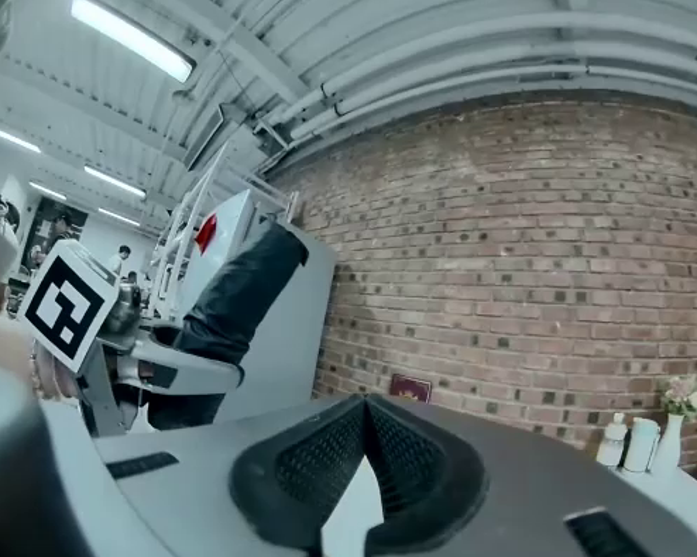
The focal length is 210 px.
I need the actual distance from the spot at (364,425) to the spot at (407,443), not the on-screen one. In cm, please. 3.2 centimeters
Depth reading at the spot at (313,443), in cm? 6.7 centimeters
What is the true 3D distance from the spot at (531,349) to the spot at (316,199), in cm? 151.9 centimeters
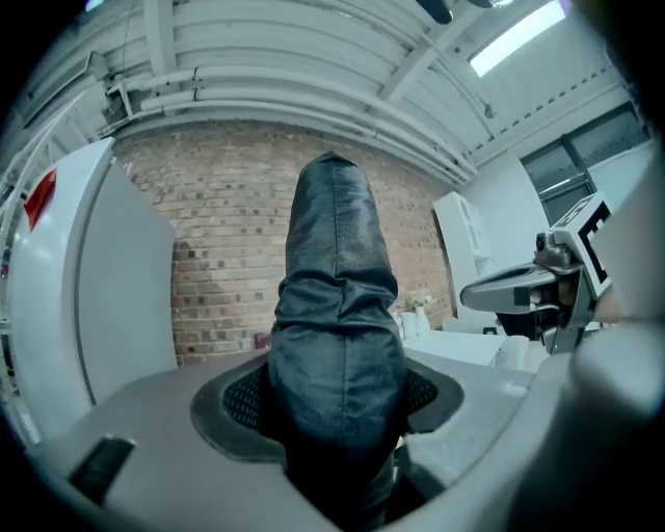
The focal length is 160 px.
I need the actual distance from the spot at (344,215) to the spot at (441,220), not the on-screen one. In cm, please. 179.9 centimeters
Depth reading at the spot at (230,267), in cm? 72.3 centimeters
What is the true 3D distance from the spot at (284,186) to the spot at (328,137), in cm? 74.6 centimeters
